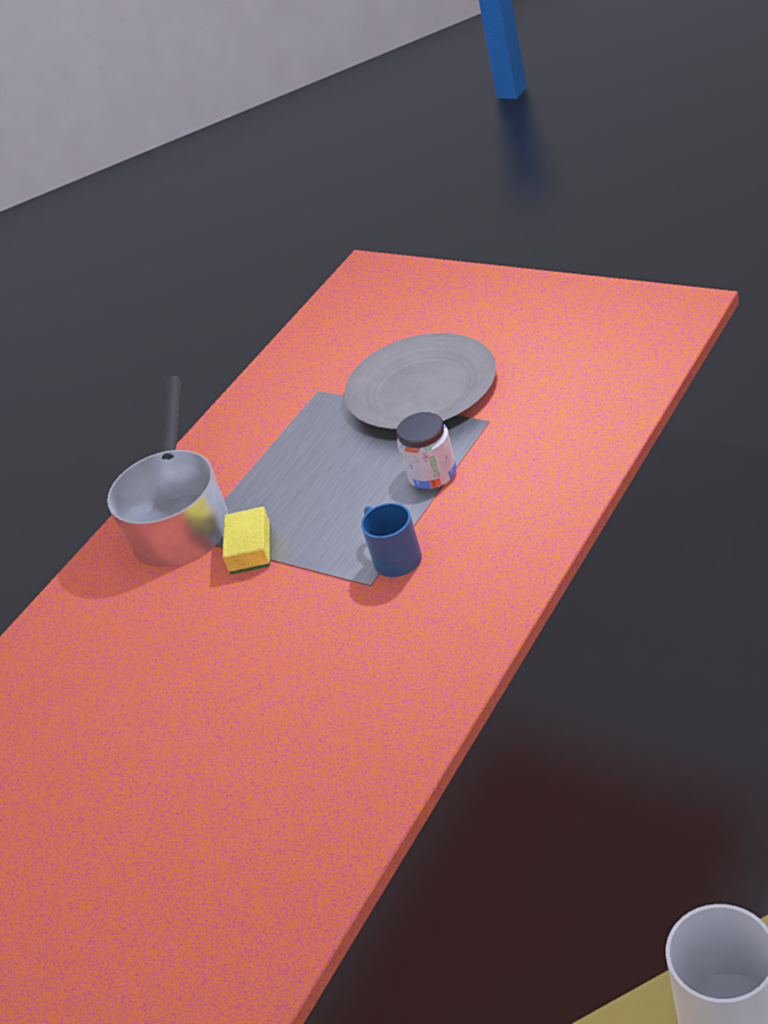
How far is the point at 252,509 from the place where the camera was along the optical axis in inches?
84.75

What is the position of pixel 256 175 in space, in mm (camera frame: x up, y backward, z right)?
(1148, -4760, -435)

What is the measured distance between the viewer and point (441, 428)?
2.10 m

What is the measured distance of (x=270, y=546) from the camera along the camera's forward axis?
7.007 feet

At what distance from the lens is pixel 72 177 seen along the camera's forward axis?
198.97 inches

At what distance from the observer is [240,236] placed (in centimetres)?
446.5

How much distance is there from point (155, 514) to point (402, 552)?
0.48 m

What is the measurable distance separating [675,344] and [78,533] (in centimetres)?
177.7

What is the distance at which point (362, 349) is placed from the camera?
2485 mm

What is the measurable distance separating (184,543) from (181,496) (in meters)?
0.16

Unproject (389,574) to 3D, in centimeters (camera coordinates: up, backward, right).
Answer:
(-9.1, -202.2, 0.8)

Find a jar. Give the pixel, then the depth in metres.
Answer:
(426,450), 2.097 metres

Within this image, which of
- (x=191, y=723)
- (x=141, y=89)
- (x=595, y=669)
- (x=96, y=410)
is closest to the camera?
(x=191, y=723)

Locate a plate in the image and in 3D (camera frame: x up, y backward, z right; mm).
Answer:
(420, 378), at (227, -2367, 62)

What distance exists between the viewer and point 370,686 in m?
1.88

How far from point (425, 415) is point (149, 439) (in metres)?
1.76

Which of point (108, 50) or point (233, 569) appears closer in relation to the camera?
point (233, 569)

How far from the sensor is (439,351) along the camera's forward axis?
2.40 meters

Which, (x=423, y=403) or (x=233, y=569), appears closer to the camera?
(x=233, y=569)
